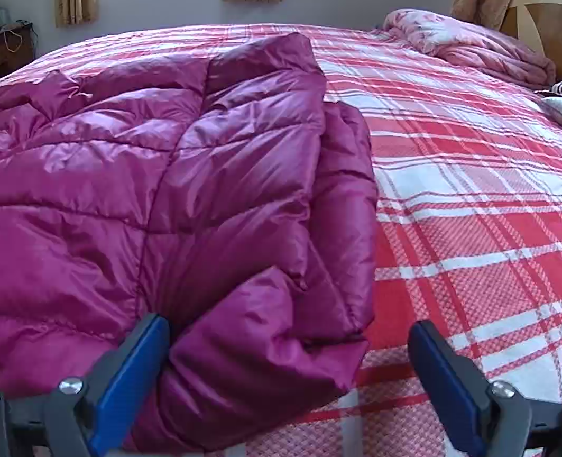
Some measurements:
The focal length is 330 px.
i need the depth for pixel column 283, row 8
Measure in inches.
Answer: 70.0
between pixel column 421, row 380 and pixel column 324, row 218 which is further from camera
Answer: pixel column 324, row 218
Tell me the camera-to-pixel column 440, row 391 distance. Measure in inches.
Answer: 3.1
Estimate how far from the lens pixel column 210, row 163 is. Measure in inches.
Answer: 5.5
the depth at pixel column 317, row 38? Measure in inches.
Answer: 30.9
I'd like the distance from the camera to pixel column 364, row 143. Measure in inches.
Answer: 7.0
